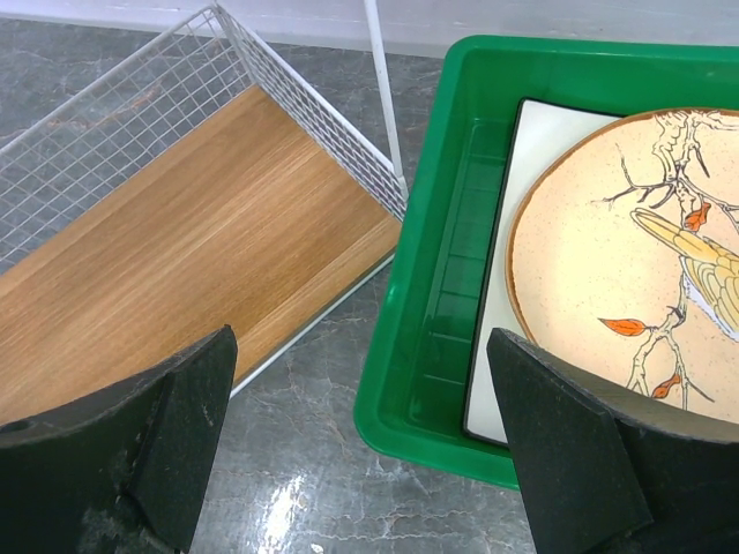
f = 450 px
The 3D distance between the green tray seen at <427, 346> and the surface at <84, 185> comes to 308 millimeters.
In camera coordinates, the green tray seen at <427, 346> has a depth of 268 millimeters.
The shelf seen at <172, 277> has a depth from the camera of 307 millimeters.
